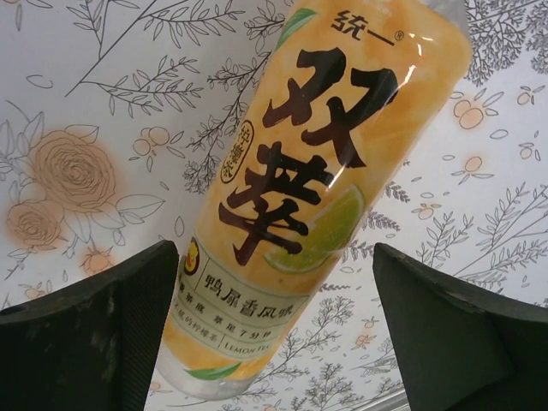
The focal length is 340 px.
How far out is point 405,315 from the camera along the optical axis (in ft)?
0.367

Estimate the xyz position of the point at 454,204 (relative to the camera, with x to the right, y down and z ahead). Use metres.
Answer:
(0.099, -0.001, 0.180)

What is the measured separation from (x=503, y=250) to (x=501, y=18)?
4.92 inches

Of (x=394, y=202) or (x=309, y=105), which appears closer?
(x=309, y=105)

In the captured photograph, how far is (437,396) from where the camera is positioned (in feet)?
0.294

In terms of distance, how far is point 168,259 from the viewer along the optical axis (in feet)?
0.458

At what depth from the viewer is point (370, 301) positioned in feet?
0.688

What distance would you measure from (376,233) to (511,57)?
10.2 cm

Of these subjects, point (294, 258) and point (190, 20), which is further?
point (190, 20)

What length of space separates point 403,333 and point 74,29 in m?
0.174

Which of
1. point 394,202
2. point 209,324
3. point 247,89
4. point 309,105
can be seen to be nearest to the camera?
point 309,105

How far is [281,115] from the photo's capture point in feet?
0.345

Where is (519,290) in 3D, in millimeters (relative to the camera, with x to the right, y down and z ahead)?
(157, 53, 210)

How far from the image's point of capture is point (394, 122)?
9.9 centimetres

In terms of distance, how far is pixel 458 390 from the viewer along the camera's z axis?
0.079m

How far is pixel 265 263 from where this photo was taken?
116 millimetres

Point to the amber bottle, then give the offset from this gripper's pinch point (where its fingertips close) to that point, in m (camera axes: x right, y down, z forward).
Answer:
(308,198), offset (0.011, -0.021, -0.042)

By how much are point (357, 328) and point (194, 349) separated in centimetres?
12.5
